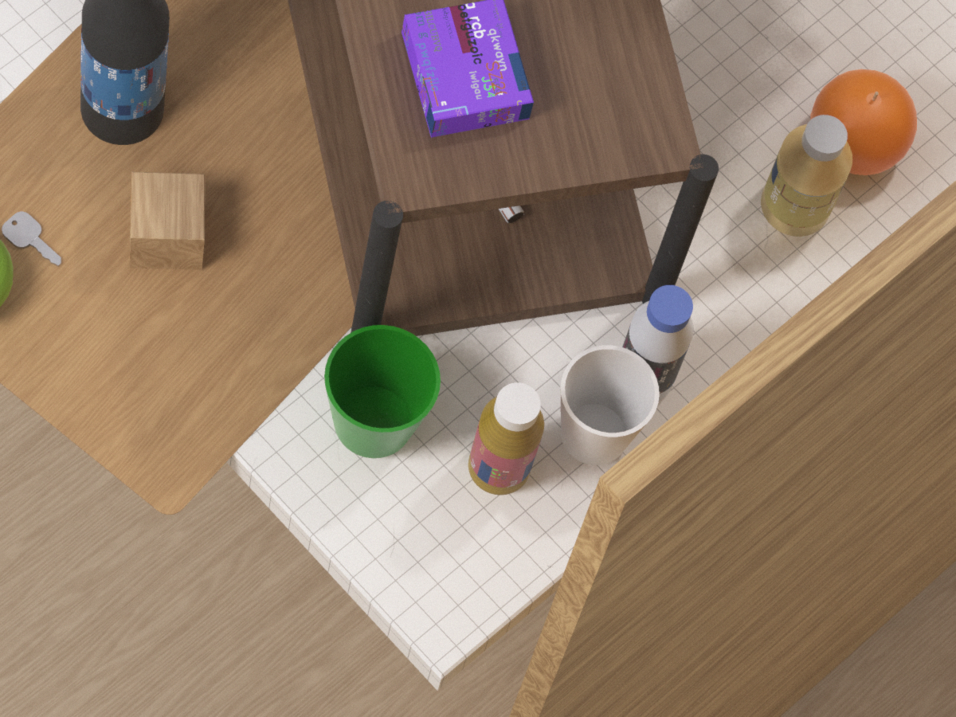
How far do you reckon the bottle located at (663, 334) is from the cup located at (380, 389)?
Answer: 0.21m
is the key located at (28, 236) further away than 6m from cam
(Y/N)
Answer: N
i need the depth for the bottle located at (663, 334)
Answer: 2.45m
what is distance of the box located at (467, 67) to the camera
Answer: 2.36m
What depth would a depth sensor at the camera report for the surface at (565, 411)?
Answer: 2.46m
